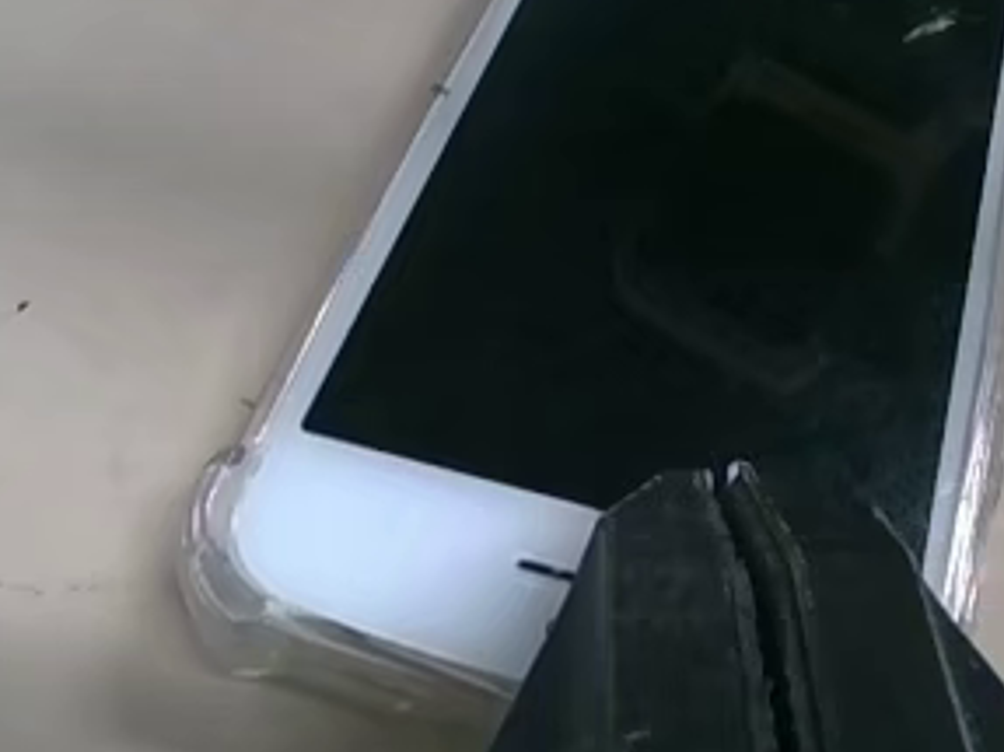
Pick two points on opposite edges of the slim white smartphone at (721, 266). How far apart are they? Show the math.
Physical span: about 5.4 cm
Opposite edges: (381, 199), (992, 320)
Span in pixels = sqrt((992 - 381)^2 + (320 - 199)^2) = 623 px
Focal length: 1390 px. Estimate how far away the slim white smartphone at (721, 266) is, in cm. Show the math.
Distance from the camera = focal length * physical span / span in pixels = 1390 * 5.4 / 623 = 12.0 cm
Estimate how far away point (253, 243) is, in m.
0.130
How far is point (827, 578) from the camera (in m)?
0.076
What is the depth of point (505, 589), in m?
0.100
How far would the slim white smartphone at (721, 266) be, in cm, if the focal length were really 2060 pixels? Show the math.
Distance from the camera = focal length * physical span / span in pixels = 2060 * 5.4 / 623 = 17.9 cm
